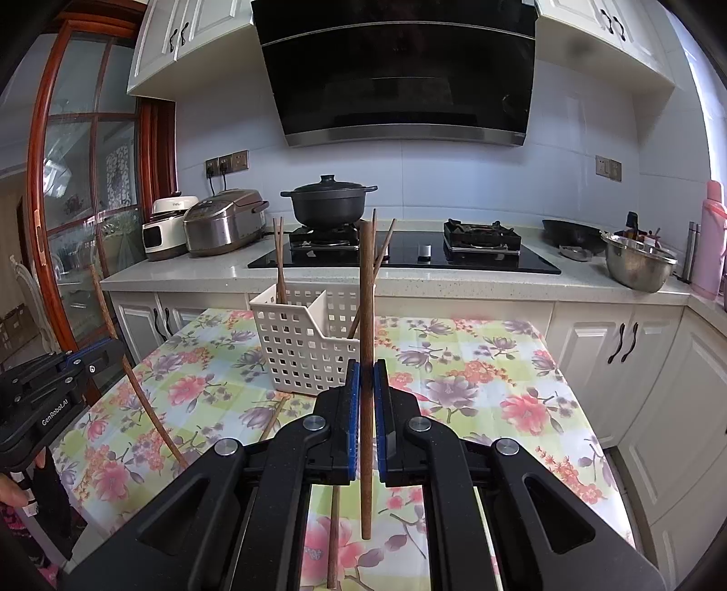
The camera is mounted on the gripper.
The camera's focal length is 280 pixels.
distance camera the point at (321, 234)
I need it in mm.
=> It's roughly 808 millimeters from the lens.
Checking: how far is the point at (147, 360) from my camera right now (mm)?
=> Depth: 459 millimeters.
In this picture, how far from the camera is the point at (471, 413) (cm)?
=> 34.0 centimeters or so.
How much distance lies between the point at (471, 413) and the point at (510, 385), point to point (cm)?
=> ~9.4 centimeters
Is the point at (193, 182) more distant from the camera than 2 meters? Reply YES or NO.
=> NO
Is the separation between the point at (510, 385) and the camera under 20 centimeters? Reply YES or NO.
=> NO
